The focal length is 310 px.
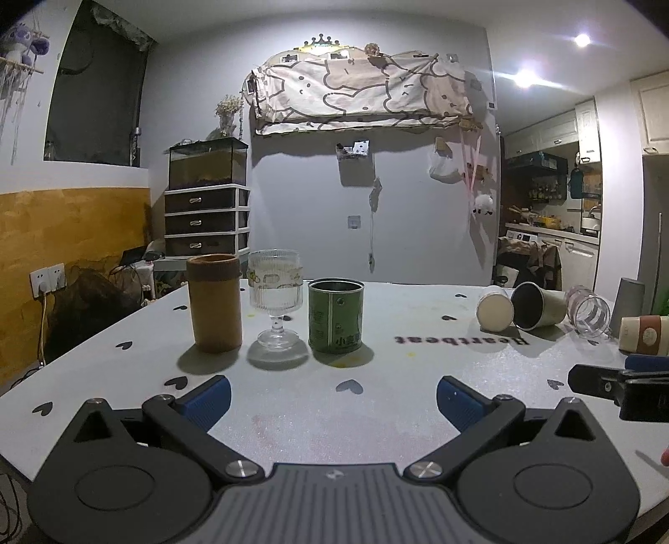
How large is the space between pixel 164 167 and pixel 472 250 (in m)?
1.532

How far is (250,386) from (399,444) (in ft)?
0.548

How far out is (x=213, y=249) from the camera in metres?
1.160

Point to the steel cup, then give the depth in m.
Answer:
[540, 306], 0.439 m

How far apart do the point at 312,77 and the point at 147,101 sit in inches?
35.44

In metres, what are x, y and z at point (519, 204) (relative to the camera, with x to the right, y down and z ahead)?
(2.174, -1.186, 3.062)

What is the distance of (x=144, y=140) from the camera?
48.41 inches

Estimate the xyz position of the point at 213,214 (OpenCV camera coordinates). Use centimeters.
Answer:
(-47.3, -35.9, 112.2)

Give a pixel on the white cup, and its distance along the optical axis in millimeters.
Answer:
(496, 311), 456 millimeters

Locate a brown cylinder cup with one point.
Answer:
[214,304]

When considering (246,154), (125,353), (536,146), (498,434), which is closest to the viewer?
(498,434)

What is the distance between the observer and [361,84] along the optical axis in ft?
3.609

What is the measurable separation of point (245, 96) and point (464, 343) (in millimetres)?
1382

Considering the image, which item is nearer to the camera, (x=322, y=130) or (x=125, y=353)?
(x=125, y=353)

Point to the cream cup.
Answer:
(642, 334)

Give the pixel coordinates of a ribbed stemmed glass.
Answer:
[276, 308]

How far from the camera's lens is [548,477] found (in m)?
0.048

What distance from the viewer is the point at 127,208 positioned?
1.165m

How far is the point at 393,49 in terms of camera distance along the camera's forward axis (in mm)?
1053

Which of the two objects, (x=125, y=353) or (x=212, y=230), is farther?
(x=212, y=230)

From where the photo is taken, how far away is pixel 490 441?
0.070 m

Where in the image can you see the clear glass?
(590,311)

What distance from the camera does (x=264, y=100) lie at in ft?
3.679
